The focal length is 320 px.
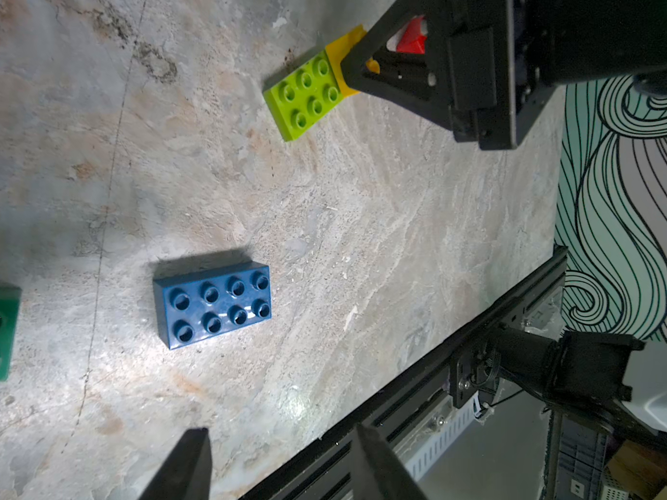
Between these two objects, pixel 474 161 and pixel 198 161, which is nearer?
pixel 198 161

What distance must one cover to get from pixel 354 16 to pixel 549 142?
1.363ft

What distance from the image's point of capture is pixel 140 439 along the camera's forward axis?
162mm

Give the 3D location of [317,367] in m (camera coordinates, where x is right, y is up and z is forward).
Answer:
(-0.015, -0.087, 0.253)

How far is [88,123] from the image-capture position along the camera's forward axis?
0.432 feet

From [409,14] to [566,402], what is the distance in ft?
1.291

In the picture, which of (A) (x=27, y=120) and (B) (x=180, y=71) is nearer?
(A) (x=27, y=120)

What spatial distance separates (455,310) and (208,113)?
13.26 inches

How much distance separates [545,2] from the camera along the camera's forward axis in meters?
0.145

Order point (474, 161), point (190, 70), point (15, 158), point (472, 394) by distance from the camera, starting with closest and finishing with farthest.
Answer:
point (15, 158), point (190, 70), point (474, 161), point (472, 394)

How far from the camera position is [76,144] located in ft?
0.425

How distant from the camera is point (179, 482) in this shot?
65 millimetres

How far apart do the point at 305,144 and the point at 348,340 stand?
151 millimetres

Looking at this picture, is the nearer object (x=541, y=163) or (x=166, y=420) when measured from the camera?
(x=166, y=420)

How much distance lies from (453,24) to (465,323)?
34.0cm

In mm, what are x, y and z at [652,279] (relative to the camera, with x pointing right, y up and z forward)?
(494, -45, 606)

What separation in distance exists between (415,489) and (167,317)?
12.7 centimetres

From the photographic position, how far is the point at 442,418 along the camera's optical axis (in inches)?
15.61

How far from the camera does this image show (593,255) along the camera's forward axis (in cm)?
64.3

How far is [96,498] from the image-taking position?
149mm

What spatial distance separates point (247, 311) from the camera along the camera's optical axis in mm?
181

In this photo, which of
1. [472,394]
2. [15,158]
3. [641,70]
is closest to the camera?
[15,158]

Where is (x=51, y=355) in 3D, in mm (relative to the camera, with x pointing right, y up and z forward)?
(-131, -46, 129)
